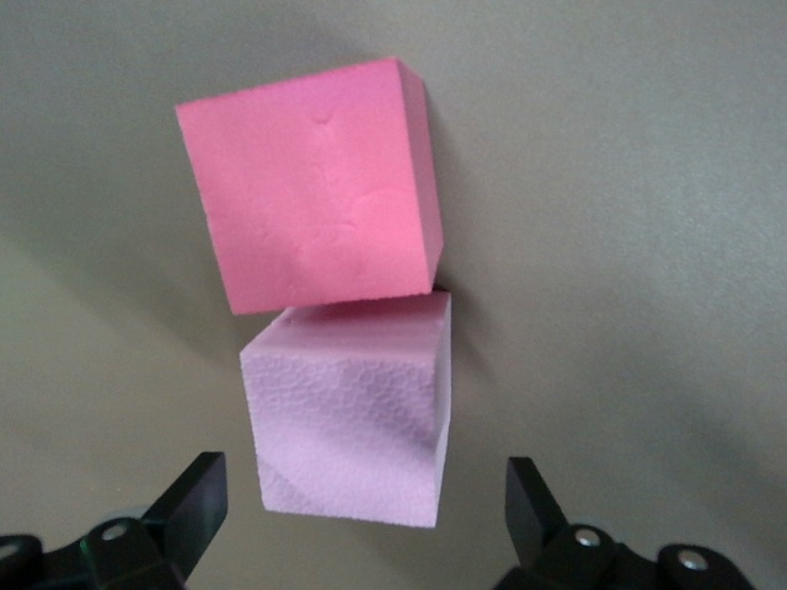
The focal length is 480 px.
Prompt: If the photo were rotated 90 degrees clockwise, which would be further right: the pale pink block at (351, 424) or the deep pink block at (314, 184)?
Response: the deep pink block

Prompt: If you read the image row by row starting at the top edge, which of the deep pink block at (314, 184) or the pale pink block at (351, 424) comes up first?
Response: the deep pink block

